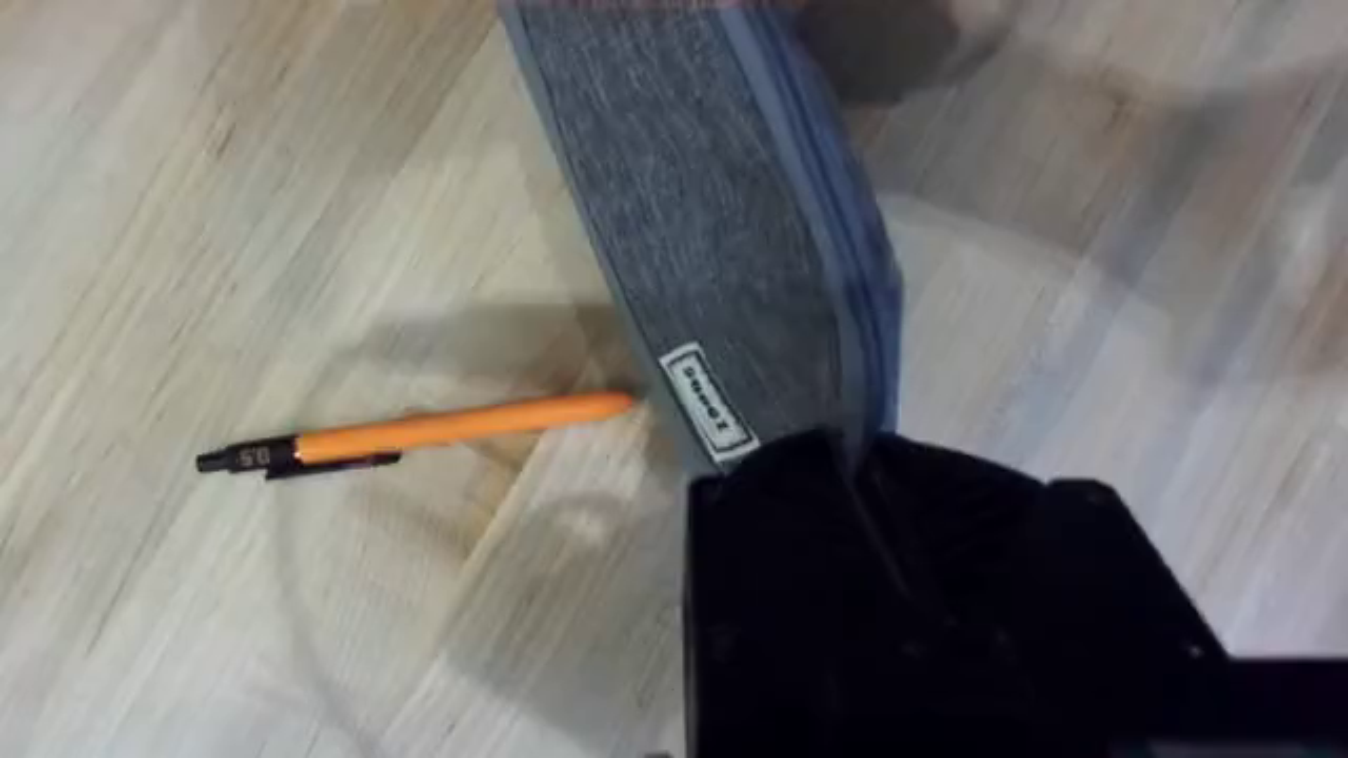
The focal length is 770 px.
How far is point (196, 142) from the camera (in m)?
0.264
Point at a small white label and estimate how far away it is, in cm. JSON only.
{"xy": [727, 439], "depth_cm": 23.1}
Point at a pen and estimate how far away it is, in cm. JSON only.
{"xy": [363, 445], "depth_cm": 25.7}
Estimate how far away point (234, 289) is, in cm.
26.4
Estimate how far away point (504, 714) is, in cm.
26.7
